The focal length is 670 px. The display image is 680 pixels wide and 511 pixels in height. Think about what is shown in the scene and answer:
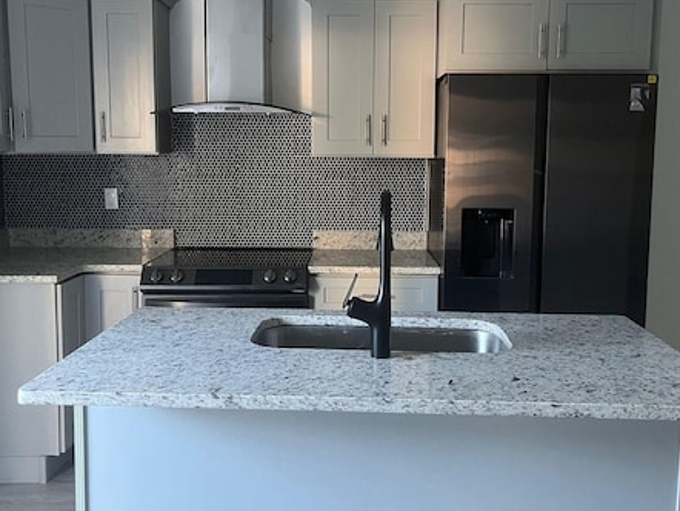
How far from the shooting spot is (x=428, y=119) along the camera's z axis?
3411 millimetres

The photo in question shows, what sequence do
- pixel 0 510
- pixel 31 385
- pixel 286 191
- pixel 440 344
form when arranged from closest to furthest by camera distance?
1. pixel 31 385
2. pixel 440 344
3. pixel 0 510
4. pixel 286 191

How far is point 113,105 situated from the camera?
11.1 ft

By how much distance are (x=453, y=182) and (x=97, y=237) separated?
6.65 ft

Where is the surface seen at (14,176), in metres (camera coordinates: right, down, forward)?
(-1.82, -0.44, 3.75)

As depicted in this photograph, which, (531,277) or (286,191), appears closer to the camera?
(531,277)

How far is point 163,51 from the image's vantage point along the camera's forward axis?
3523 millimetres

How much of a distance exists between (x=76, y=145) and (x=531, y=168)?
2.22 meters

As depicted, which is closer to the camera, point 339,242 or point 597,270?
point 597,270

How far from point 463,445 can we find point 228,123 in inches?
101

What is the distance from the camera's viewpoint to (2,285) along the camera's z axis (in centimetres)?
296

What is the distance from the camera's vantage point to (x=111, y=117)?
3.38m

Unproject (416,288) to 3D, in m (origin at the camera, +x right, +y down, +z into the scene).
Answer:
(0.36, 0.16, 3.22)

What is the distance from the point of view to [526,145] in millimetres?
3023

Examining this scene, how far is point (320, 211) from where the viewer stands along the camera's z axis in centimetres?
378

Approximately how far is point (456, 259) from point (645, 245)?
862 millimetres

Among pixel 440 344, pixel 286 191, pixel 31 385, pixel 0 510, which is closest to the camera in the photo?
pixel 31 385

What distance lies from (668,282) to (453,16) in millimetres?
1925

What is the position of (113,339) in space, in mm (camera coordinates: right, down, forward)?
(-629, 231, 1877)

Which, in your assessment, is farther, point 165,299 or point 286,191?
point 286,191

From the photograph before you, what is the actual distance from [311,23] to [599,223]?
1.76m

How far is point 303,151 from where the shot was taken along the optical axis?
3.73 m

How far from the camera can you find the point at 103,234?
3787mm
